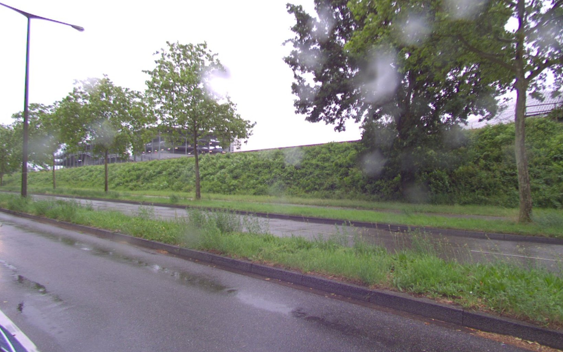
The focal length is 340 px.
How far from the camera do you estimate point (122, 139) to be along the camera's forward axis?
29622mm

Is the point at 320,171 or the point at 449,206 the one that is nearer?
the point at 449,206

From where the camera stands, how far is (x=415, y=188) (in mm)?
24535

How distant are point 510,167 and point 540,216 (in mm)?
14449

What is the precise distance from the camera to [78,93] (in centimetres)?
3351

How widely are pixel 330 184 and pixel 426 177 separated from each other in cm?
780

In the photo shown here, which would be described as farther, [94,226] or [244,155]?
[244,155]

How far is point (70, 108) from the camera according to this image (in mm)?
31458

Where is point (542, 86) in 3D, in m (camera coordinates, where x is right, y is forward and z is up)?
(9.79, 12.88, 3.29)

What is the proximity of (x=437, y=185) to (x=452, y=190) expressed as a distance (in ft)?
4.01

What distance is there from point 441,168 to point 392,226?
15952mm

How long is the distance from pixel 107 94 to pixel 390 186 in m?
25.9

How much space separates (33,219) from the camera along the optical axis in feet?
42.8

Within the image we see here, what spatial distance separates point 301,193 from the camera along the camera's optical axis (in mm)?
30973

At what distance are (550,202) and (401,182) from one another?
942cm

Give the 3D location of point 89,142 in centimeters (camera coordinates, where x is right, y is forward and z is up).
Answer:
(-1977, 3540, 337)

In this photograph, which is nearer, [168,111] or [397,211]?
[397,211]

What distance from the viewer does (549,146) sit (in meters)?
23.5

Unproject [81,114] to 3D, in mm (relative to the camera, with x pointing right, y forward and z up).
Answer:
(-17147, 29323, 5136)

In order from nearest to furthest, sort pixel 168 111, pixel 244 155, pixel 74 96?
1. pixel 168 111
2. pixel 74 96
3. pixel 244 155

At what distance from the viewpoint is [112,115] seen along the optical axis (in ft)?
109

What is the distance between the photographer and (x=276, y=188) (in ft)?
112

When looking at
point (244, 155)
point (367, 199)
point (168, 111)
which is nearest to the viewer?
point (168, 111)
